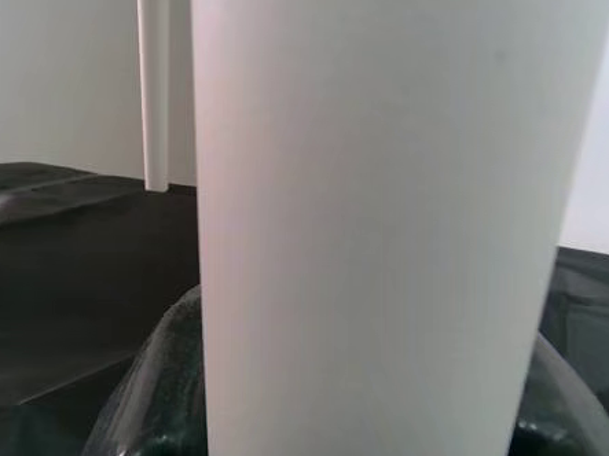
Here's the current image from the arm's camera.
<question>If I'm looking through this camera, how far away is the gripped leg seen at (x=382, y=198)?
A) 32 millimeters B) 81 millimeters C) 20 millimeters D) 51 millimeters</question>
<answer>D)</answer>
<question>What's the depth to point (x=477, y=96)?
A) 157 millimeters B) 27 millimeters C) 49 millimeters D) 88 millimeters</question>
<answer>C)</answer>
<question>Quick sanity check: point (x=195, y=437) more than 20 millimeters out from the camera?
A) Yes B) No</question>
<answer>A)</answer>
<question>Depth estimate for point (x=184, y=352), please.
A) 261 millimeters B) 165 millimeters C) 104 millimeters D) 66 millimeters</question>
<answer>D)</answer>
